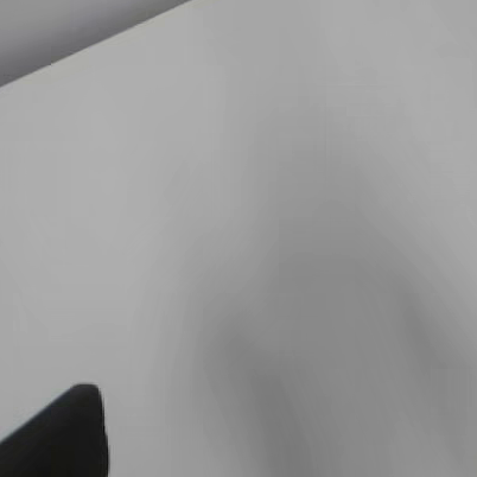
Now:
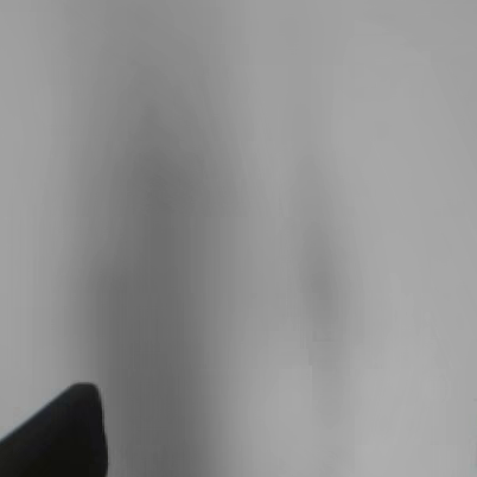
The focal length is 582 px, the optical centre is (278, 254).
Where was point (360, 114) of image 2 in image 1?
out of view
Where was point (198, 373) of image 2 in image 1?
out of view
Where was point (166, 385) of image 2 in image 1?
out of view
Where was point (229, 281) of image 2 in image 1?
out of view
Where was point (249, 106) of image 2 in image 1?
out of view
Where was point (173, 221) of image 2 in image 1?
out of view
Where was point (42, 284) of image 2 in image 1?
out of view
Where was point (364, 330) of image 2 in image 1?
out of view
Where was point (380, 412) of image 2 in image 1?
out of view
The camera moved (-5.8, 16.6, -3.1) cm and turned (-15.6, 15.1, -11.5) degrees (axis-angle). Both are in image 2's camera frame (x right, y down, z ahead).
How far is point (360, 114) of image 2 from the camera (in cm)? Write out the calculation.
Match in image 1: out of view, so can't triangulate
Estimated depth ~ 30.3 cm
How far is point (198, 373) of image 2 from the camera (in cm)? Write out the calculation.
Match in image 1: out of view, so can't triangulate
Estimated depth ~ 30.7 cm
